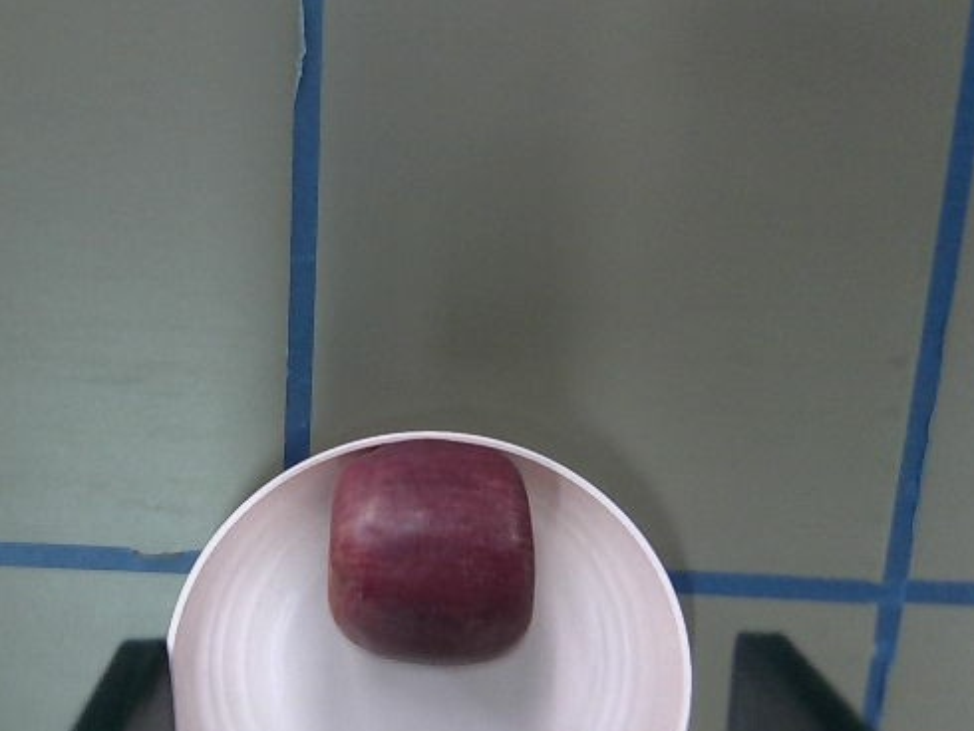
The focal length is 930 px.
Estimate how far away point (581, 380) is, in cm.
35.6
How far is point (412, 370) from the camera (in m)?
0.356
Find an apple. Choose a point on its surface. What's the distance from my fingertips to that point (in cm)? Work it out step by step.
Where the fingertips would meet: at (448, 664), depth ≈ 15.9 cm
Apple: at (430, 513), depth ≈ 29.0 cm
Ahead = object depth - fingertip depth = 29.0 - 15.9 = 13.1 cm
Right of the fingertips ≈ 0.4 cm
Down from the fingertips ≈ -1.5 cm
Distance = sqrt(ahead^2 + right^2 + down^2) = sqrt(13.1^2 + 0.4^2 + (-1.5)^2) = 13.2 cm
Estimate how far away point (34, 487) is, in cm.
36.4
